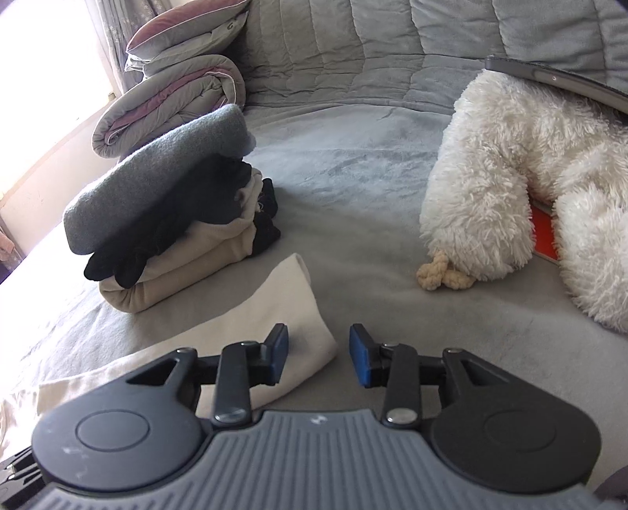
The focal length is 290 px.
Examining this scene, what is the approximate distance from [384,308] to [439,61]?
37.0 centimetres

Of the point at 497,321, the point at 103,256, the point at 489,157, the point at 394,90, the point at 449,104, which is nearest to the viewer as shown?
the point at 497,321

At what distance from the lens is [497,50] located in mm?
240

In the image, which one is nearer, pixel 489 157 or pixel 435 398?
pixel 435 398

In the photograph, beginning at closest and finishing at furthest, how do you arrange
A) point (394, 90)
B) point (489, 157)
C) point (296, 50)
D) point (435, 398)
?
1. point (435, 398)
2. point (489, 157)
3. point (394, 90)
4. point (296, 50)

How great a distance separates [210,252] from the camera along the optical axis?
24.2 cm

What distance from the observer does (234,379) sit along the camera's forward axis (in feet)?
0.238

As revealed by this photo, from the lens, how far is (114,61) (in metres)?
1.331

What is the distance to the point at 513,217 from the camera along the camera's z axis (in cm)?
13.9

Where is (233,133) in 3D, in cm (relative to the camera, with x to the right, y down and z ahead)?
(-6.1, -9.4, 19.5)

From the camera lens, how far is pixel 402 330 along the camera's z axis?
158 millimetres

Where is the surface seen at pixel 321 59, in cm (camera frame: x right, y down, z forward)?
(1.3, -44.5, 53.3)

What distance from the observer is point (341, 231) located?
0.791 ft

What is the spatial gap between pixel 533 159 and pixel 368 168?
0.582ft

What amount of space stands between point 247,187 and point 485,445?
9.64 inches

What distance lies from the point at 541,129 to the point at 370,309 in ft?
0.557

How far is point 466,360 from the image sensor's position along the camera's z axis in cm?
7.9

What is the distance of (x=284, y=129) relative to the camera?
0.489 m

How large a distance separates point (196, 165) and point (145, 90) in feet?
2.437

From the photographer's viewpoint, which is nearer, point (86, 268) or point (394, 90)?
point (86, 268)

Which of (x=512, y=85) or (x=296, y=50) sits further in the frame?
(x=296, y=50)

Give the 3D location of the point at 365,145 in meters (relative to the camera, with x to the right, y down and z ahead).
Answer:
(0.060, -0.140, 0.330)

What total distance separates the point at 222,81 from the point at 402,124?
0.663 m
